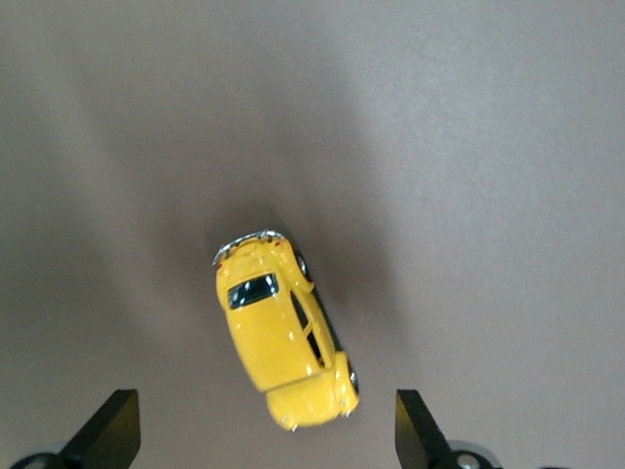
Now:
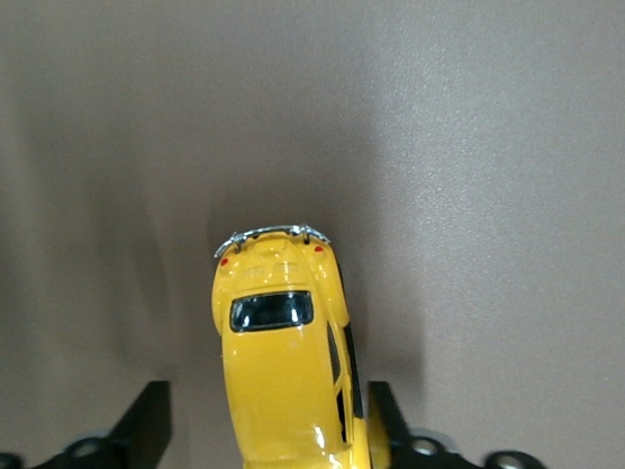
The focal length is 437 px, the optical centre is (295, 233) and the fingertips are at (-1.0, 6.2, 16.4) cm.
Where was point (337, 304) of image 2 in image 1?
[296, 276]
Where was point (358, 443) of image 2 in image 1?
[340, 365]
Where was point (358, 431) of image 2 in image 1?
[338, 357]
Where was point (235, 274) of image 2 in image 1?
[227, 273]
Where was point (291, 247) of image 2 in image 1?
[260, 247]
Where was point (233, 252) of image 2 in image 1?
[224, 258]
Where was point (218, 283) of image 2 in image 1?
[218, 282]
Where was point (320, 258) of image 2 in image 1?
[279, 249]
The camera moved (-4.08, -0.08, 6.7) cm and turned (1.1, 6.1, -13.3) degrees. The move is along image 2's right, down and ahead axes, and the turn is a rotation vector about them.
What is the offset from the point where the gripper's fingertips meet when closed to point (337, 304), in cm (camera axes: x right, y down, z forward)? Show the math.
Match in image 1: (296, 276)
Lens distortion: small
Without the rotation = (296, 276) rotated by (-1.1, -6.1, 13.3) degrees = (239, 278)
Disparity in x = 239 - 337 = -98 px
Pixels from centre = 239 - 295 = -56 px
Depth = (focal length * move right - pixels from centre * move ahead) / disparity = (437 * (-4.08) - (-56) * 6.7) / (-98) = (-1782.96 - (-375.2)) / (-98) = -1407.76 / (-98) = 14.4 cm
Right of the camera = (x - centre x) * depth / focal length = (337 - 295) * 14.4 / 437 = 1.4 cm
Down from the camera = (y - centre y) * depth / focal length = (304 - 233) * 14.4 / 437 = 2.3 cm
From the fingertips = (right, down, depth) - fingertips = (1.4, 2.3, 14.4) - (-1.0, 6.2, 16.4) = (2.4, -3.9, -2.0) cm
Between the fingers? no
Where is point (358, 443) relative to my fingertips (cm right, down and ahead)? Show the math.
Match in image 1: (340, 365)
Lens distortion: small
Without the rotation = (340, 365) rotated by (-1.1, -6.1, 13.3) degrees = (261, 375)
Disparity in x = 261 - 358 = -97 px
Pixels from centre = 261 - 295 = -34 px
Depth = (focal length * move right - pixels from centre * move ahead) / disparity = (437 * (-4.08) - (-34) * 6.7) / (-97) = (-1782.96 - (-227.8)) / (-97) = -1555.16 / (-97) = 16.0 cm
Right of the camera = (x - centre x) * depth / focal length = (358 - 295) * 16.0 / 437 = 2.3 cm
Down from the camera = (y - centre y) * depth / focal length = (443 - 233) * 16.0 / 437 = 7.7 cm
From the fingertips = (right, down, depth) - fingertips = (2.3, 7.7, 16.0) - (-1.0, 6.2, 16.4) = (3.3, 1.5, -0.4) cm
Between the fingers? maybe
